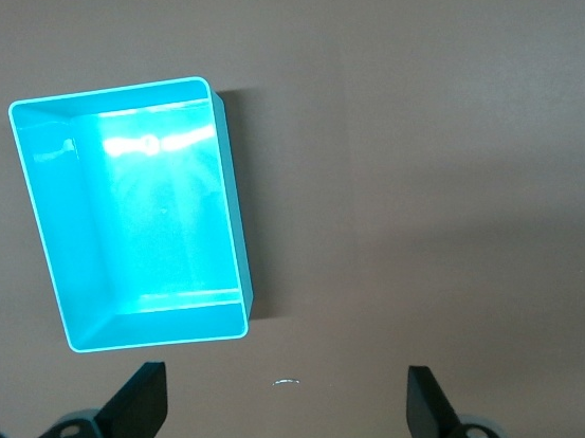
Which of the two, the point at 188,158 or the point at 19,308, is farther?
the point at 19,308

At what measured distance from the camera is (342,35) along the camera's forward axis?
1.800 ft

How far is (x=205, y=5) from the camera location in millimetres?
555

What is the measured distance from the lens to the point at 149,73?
57.5 centimetres

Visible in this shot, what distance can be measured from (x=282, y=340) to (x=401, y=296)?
193 millimetres

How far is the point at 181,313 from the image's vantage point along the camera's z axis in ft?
2.04

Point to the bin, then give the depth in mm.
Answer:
[131,214], 614 mm

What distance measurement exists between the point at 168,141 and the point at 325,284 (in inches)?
12.00

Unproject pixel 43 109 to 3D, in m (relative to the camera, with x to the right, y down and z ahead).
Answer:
(-0.311, -0.137, 0.532)

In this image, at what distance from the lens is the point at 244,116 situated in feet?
1.89

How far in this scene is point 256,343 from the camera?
2.077 ft

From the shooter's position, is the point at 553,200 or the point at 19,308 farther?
the point at 19,308

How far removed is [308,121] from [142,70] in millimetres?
237

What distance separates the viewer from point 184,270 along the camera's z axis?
2.045ft

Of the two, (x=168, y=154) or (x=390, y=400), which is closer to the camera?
(x=168, y=154)

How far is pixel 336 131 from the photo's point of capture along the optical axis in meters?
0.57

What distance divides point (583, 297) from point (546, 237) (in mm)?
114

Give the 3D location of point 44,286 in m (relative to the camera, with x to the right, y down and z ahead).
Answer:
(-0.379, 0.103, 0.640)
